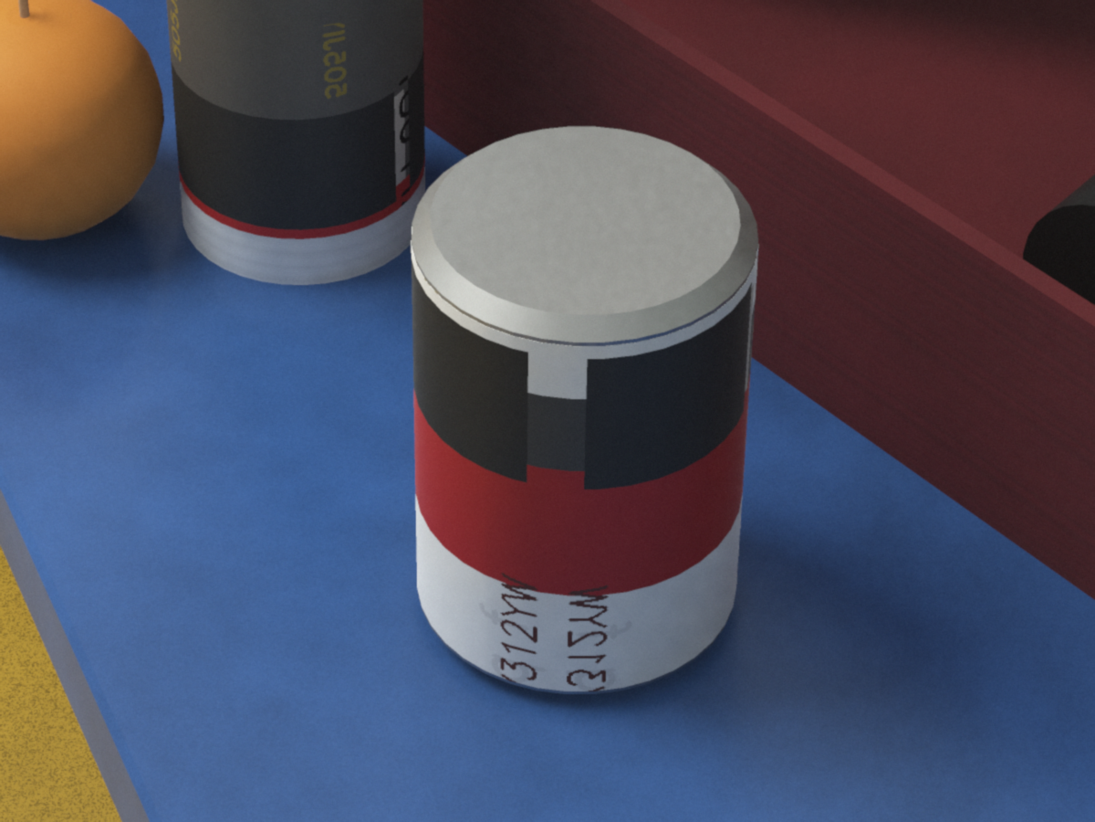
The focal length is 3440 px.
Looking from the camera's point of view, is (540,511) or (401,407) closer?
(540,511)

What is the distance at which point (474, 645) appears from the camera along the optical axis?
0.773 metres

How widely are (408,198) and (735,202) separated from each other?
0.571 feet

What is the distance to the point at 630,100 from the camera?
0.861m

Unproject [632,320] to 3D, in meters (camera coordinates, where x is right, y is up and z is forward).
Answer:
(0.018, 0.019, 0.706)

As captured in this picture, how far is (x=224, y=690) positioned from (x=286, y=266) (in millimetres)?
148

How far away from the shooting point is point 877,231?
80.6cm

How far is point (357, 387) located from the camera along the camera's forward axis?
85.7 cm

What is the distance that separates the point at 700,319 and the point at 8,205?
23.3 centimetres

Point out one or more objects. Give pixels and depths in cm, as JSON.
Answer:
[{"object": "can", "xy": [580, 405], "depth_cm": 71.6}]

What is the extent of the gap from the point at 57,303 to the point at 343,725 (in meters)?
0.169

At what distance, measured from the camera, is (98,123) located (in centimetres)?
86.6

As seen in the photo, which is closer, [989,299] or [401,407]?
[989,299]

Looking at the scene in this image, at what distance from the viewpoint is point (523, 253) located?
0.721 m

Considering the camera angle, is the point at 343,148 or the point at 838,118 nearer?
the point at 343,148

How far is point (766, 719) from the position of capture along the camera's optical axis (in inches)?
30.38

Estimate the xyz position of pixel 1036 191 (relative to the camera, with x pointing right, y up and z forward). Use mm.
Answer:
(130, 59, 918)

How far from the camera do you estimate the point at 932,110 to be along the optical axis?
37.21 inches
